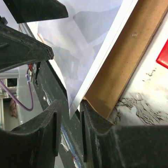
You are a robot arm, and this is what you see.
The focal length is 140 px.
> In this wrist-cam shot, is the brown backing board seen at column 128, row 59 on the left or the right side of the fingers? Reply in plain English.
Relative to the end effector, the brown backing board seen at column 128, row 59 falls on the right.
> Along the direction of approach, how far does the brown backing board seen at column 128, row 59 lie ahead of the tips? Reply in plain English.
In the gripper's forward direction, the gap from the tips to the brown backing board seen at column 128, row 59 measures 8 millimeters.
